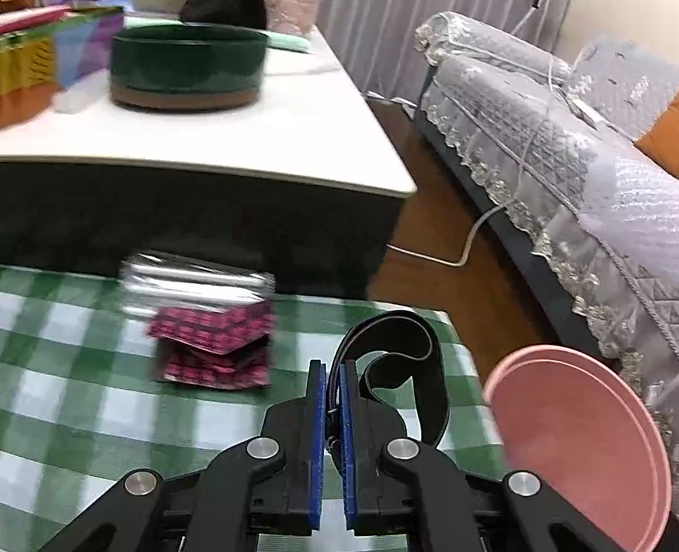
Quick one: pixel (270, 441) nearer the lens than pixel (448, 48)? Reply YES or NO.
YES
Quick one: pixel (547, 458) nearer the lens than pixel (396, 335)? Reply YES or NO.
NO
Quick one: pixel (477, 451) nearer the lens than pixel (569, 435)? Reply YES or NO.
YES
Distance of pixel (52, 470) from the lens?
14.8 centimeters
